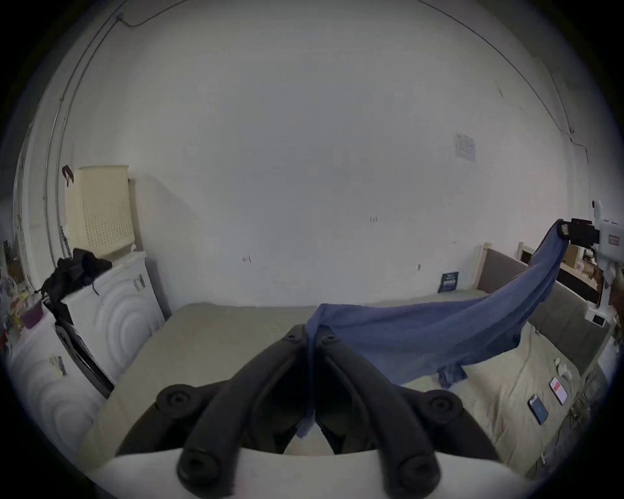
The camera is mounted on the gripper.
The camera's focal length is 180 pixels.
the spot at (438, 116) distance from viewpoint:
72 centimeters
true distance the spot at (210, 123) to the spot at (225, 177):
30 centimeters
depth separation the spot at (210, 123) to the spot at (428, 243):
28 centimeters
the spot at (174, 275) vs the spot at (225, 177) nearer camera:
the spot at (225, 177)
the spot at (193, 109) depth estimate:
63 centimeters
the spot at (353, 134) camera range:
75 centimeters
